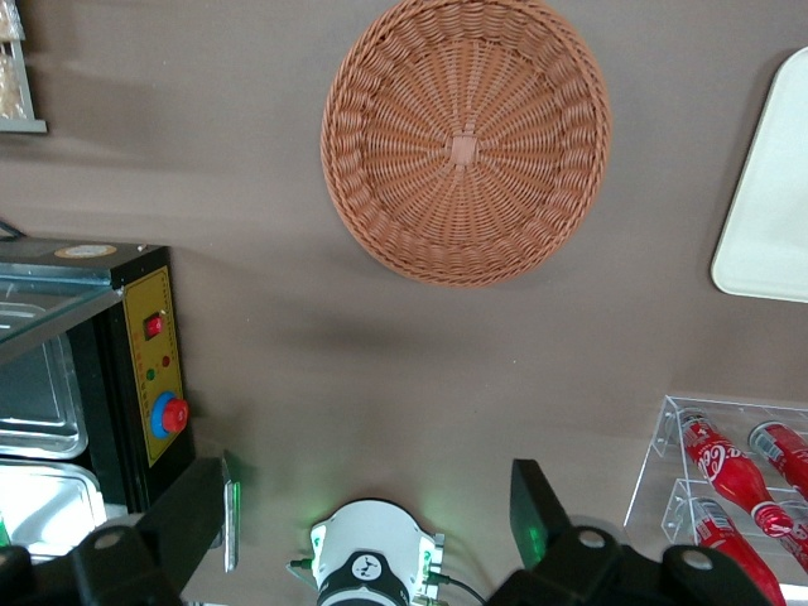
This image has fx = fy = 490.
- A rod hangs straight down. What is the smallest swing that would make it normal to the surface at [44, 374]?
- ~5 deg
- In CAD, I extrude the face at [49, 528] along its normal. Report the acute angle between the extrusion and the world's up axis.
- ~1 deg
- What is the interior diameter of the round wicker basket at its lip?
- ~10.8 in
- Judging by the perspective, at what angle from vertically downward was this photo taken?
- ~19 deg
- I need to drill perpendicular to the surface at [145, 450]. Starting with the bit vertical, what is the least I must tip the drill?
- ~83 deg
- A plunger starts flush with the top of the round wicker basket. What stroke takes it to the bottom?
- ~1.7 in
